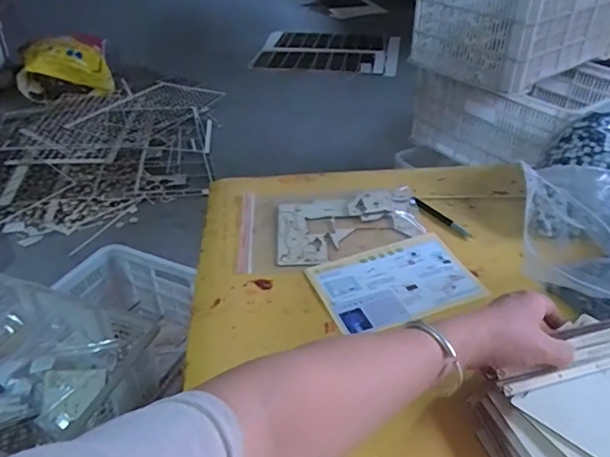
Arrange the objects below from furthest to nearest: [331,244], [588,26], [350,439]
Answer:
[588,26], [331,244], [350,439]

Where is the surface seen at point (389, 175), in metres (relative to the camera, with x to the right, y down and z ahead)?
(0.153, -0.097, 0.917)

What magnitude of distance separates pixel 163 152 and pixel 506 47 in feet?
6.03

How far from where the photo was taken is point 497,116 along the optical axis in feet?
5.20

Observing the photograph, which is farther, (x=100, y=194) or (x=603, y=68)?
(x=100, y=194)

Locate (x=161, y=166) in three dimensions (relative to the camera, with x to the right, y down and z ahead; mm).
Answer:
(-713, -310, 2552)

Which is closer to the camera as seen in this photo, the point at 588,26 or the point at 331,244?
the point at 331,244

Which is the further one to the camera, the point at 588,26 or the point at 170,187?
the point at 170,187

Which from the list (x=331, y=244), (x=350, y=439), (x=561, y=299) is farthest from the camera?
(x=331, y=244)

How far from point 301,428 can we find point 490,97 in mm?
1467

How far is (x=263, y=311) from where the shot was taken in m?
0.64

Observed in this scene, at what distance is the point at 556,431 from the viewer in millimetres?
462

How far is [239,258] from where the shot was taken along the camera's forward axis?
0.72 m

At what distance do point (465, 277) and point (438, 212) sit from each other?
0.15 meters

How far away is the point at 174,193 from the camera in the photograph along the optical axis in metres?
2.38

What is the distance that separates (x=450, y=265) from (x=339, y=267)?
0.16m

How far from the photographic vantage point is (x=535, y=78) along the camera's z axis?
1483 millimetres

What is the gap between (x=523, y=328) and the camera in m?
0.45

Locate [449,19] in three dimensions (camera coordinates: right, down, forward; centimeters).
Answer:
(45.5, -65.8, 158.5)

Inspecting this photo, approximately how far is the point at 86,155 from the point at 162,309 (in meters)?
1.46

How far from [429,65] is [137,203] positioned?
1.40 metres

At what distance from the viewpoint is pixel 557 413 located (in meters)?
0.47

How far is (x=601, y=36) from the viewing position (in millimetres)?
1622
